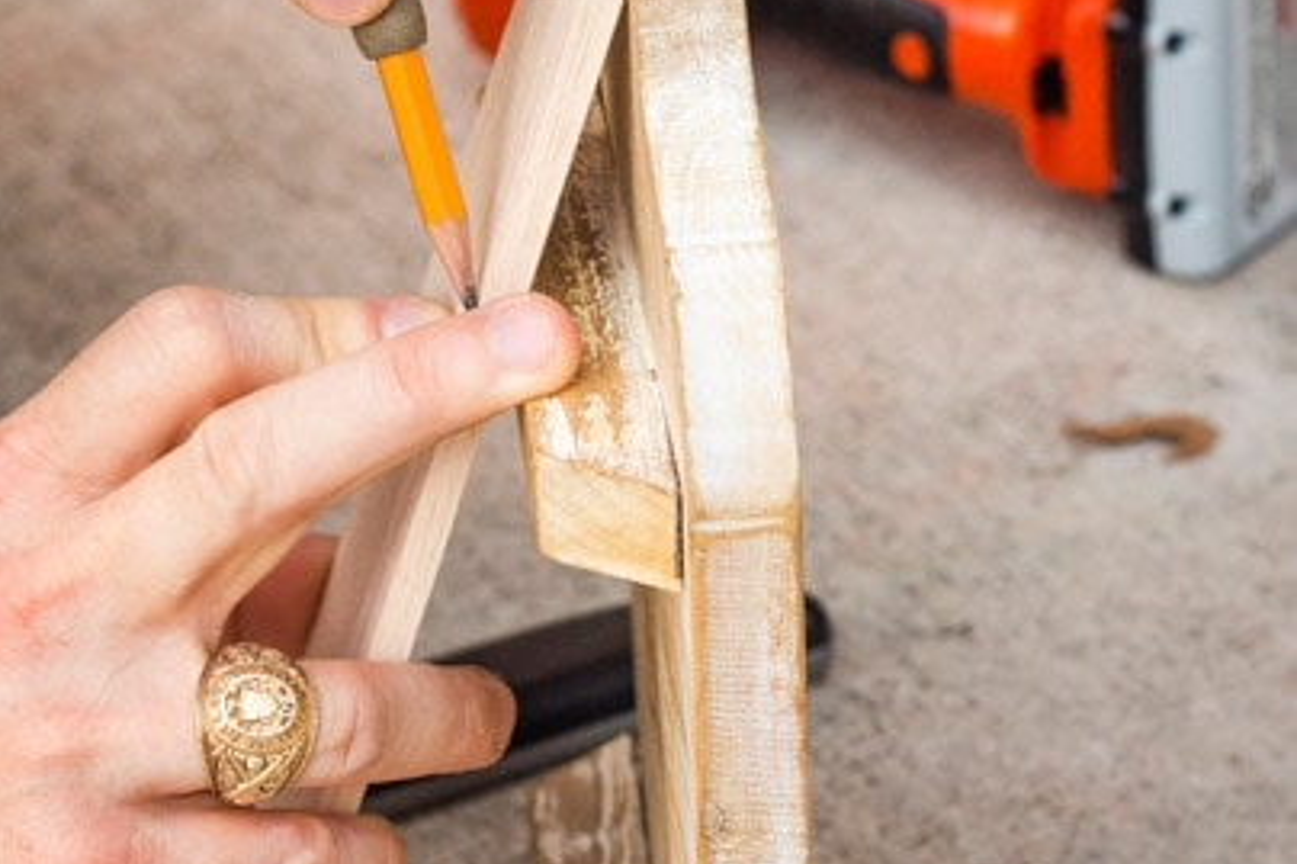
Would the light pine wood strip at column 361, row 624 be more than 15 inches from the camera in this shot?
yes
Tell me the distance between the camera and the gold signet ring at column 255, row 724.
roughly 23.4 inches
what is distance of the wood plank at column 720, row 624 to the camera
roughly 22.6 inches
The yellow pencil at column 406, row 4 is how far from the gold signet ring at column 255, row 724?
roughly 4.1 inches
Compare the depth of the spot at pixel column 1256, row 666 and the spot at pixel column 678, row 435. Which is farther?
the spot at pixel column 1256, row 666
